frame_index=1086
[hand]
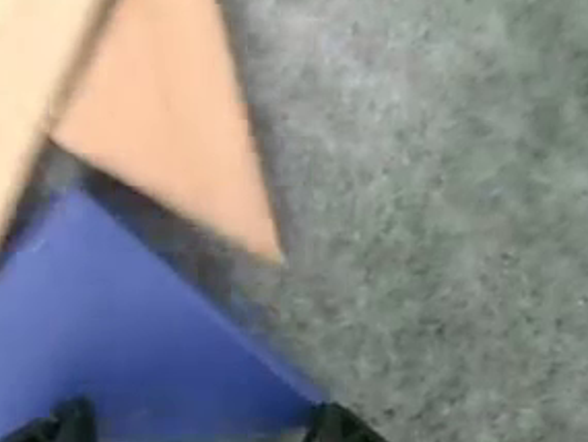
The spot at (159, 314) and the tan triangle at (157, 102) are 2.7cm apart.
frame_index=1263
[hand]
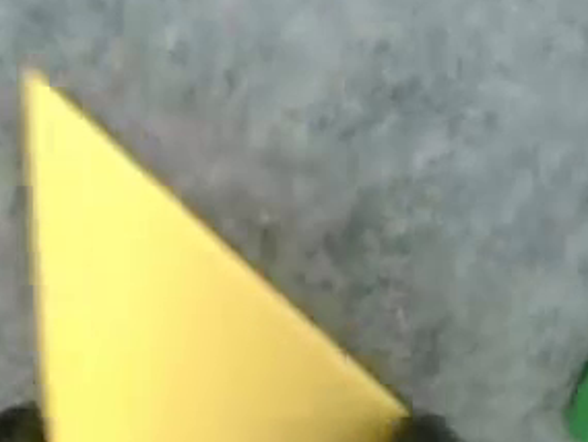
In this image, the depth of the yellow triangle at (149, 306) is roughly 10.6cm.
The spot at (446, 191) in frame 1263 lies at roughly 11.8cm from the camera.
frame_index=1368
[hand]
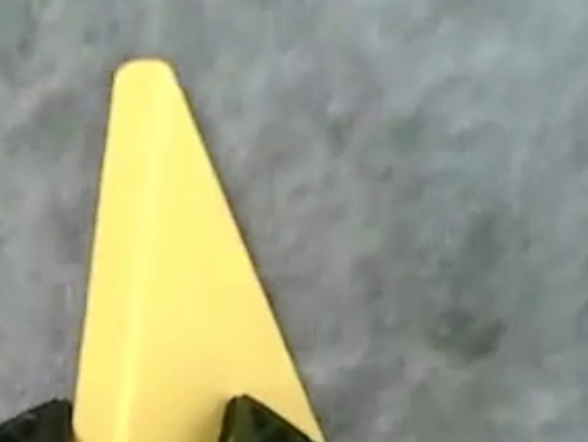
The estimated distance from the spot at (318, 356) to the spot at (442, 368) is 1.9cm.
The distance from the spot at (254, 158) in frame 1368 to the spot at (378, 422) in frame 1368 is 4.8cm.
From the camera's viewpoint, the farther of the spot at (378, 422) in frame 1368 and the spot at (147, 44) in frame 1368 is the spot at (378, 422) in frame 1368.
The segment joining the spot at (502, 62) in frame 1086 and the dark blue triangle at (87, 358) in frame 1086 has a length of 6.9cm.
